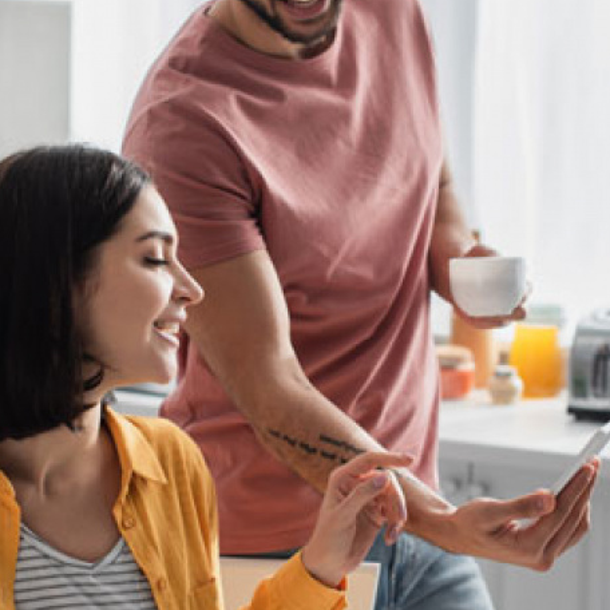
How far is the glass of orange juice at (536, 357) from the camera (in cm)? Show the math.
Opposite edges: (536, 304), (537, 399)
Actual size ~ 17.4 cm
Size in the image = sqrt((537 - 536)**2 + (399 - 304)**2) = 95 px
Focal length ~ 1690 px
Depth = focal length * actual size / size in the image = 1690 * 17.4 / 95 = 309.5 cm
